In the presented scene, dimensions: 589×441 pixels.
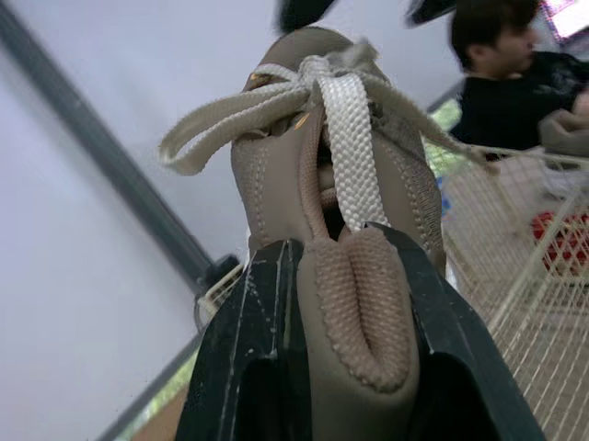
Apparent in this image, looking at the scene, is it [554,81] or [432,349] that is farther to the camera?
[554,81]

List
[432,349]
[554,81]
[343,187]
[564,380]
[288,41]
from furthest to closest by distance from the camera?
1. [554,81]
2. [564,380]
3. [288,41]
4. [343,187]
5. [432,349]

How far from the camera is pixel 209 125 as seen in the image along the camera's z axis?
12.3cm

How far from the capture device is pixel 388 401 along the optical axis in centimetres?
5.6

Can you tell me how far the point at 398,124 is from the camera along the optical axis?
4.34 inches

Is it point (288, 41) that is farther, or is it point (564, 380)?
point (564, 380)

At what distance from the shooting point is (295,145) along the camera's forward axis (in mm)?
98

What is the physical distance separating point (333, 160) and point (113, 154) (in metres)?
0.69

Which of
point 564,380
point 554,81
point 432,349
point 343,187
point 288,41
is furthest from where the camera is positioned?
point 554,81

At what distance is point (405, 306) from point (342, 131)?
0.05 m

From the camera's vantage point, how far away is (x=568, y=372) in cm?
27.5

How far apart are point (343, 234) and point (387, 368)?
1.67 inches

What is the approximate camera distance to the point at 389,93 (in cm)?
10.7

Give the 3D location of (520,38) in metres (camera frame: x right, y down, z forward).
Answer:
(0.535, -0.447, 0.877)

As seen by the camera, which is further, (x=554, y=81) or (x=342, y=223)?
(x=554, y=81)

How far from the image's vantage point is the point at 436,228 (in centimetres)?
10.5

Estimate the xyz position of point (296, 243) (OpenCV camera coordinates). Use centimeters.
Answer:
(0.0, 0.5, 8.5)

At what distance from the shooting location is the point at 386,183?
0.318 feet

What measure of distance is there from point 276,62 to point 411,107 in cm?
4.9

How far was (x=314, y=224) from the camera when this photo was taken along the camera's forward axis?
9.0 cm

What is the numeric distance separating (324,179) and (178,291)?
26.44 inches

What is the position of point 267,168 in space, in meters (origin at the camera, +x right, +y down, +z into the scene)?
(-0.009, -0.015, 0.103)
